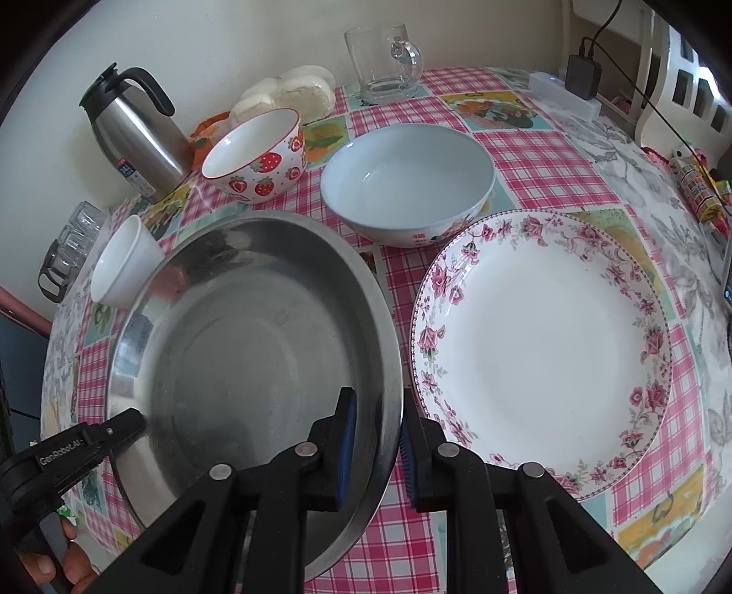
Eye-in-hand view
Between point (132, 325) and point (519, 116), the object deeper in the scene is point (519, 116).
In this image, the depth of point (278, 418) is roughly 15.0 centimeters.
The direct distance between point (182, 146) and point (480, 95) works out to 47.9 centimeters.
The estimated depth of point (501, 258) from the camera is 17.3 centimeters.
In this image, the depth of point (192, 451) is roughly 15.2 centimeters.
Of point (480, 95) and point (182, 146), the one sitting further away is point (182, 146).
